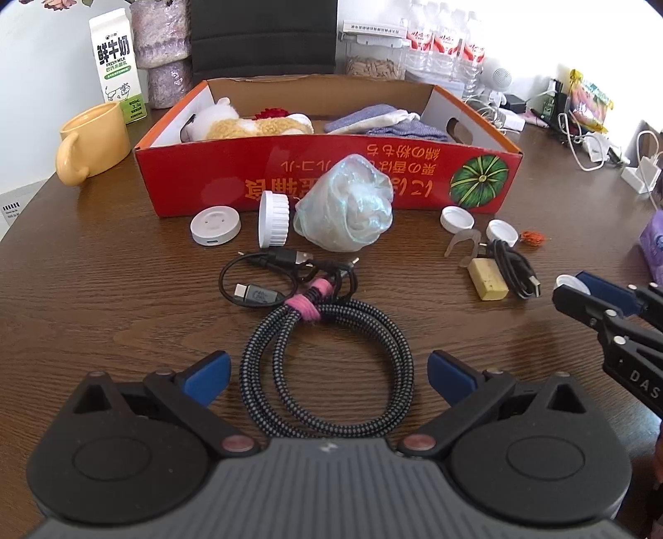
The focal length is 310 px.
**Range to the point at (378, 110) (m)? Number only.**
0.357

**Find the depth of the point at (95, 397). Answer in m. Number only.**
0.070

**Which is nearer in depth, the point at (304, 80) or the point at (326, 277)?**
point at (326, 277)

